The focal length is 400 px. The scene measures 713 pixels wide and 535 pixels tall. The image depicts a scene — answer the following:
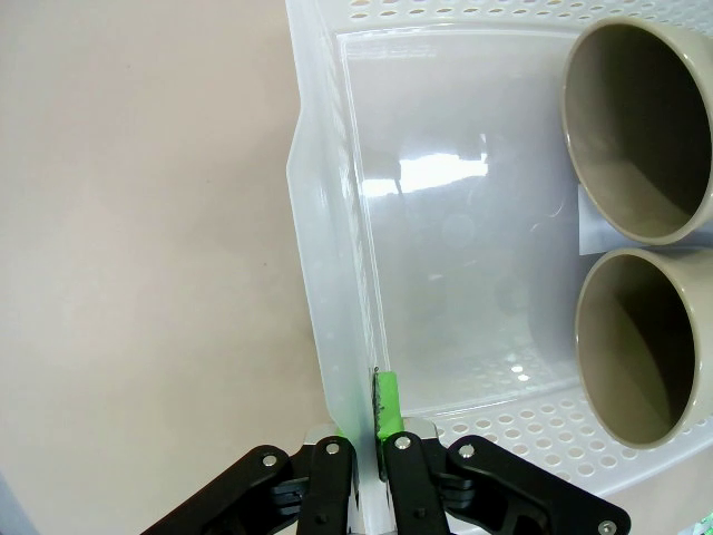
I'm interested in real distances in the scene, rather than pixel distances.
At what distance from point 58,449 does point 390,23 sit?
15.35 inches

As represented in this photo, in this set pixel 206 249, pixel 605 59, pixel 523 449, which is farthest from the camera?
pixel 206 249

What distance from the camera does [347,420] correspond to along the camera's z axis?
0.107 m

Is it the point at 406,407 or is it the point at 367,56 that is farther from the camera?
the point at 406,407

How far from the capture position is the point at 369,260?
193mm

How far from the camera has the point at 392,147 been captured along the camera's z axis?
7.10 inches

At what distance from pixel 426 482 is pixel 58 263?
251mm

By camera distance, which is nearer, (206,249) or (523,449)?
(523,449)

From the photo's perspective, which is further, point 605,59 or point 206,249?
point 206,249

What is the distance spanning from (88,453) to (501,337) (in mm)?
314

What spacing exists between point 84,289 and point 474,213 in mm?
232

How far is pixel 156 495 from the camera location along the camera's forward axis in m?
0.251

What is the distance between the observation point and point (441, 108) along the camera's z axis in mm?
175

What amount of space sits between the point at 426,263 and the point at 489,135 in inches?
2.74

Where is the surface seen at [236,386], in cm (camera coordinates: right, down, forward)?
(-6.9, 6.5, 22.0)

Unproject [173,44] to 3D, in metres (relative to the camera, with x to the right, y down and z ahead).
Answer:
(-0.099, -0.124, 0.178)

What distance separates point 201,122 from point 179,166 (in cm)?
2.6

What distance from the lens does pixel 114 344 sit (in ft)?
0.726

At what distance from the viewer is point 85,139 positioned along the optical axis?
0.630 feet

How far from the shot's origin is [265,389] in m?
0.219

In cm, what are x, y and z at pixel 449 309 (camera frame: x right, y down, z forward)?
(4.7, 1.8, 19.9)

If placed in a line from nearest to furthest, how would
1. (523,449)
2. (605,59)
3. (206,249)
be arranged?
(605,59) < (523,449) < (206,249)

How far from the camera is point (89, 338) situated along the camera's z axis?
222 millimetres
